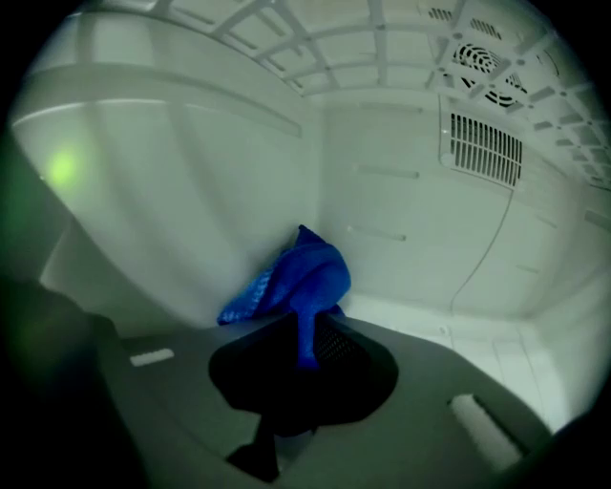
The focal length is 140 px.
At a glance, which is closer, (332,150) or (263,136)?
(263,136)

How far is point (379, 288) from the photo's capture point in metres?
0.154

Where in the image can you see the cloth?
(304,272)

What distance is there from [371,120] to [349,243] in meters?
0.122

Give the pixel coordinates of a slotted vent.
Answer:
(486,148)

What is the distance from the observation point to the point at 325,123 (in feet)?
0.384

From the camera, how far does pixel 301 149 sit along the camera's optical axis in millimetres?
114

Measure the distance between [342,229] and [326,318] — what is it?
9.0 centimetres

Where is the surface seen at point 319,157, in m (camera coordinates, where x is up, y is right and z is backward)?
(0.084, 0.010, -0.131)

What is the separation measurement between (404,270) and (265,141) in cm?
17.0

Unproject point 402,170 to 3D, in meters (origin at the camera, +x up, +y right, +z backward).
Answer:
(0.063, 0.083, -0.107)

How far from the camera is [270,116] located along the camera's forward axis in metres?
0.076

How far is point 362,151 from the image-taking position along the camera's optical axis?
0.115 m

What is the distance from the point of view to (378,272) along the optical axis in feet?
0.488

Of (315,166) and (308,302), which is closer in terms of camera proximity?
(308,302)

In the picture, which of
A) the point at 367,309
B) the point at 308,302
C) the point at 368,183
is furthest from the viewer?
the point at 367,309

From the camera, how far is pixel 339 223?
0.148 meters

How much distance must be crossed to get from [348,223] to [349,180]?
43 millimetres

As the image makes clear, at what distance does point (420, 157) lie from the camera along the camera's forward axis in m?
0.097
